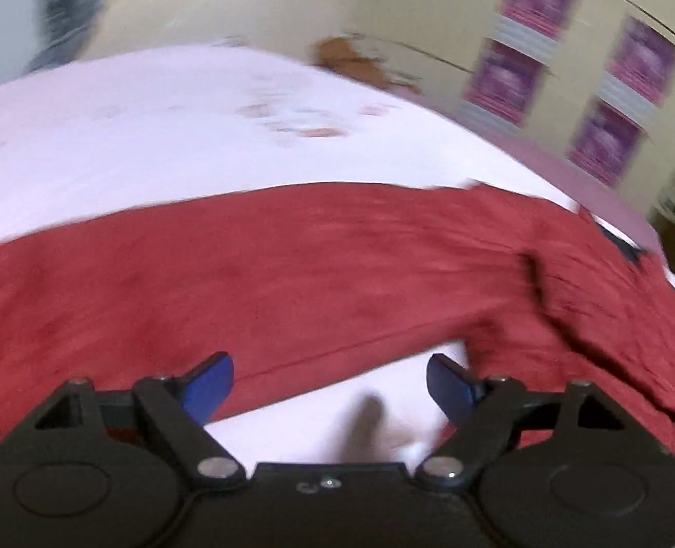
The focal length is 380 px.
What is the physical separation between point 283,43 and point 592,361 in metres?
1.464

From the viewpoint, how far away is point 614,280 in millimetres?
287

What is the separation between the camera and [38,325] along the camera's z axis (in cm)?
13.9

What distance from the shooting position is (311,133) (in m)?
0.390

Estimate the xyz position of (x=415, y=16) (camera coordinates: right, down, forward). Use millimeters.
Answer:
(484, -1574, 1932)

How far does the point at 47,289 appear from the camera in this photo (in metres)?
0.153

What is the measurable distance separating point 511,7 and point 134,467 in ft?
8.108

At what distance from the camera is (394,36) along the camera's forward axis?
205.4cm

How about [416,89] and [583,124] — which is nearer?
[583,124]

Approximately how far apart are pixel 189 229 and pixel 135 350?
8.8 centimetres

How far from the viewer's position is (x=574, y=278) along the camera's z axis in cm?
26.4

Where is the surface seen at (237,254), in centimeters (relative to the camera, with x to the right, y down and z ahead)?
(-5.6, -1.1, 20.9)

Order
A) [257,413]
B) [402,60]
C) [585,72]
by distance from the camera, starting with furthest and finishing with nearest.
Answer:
[402,60] > [585,72] > [257,413]

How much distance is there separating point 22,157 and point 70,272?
0.564ft

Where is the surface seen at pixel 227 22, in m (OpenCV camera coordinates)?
(-0.347, -0.791, 0.988)

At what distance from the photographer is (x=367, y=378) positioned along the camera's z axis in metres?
0.188

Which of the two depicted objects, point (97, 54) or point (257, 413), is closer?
point (257, 413)

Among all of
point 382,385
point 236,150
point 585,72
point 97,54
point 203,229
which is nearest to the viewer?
point 382,385

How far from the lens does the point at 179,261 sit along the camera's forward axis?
7.62 inches

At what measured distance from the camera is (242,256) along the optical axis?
0.209m

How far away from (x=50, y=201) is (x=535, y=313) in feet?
1.112

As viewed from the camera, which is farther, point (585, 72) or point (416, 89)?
point (416, 89)

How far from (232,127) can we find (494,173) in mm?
324
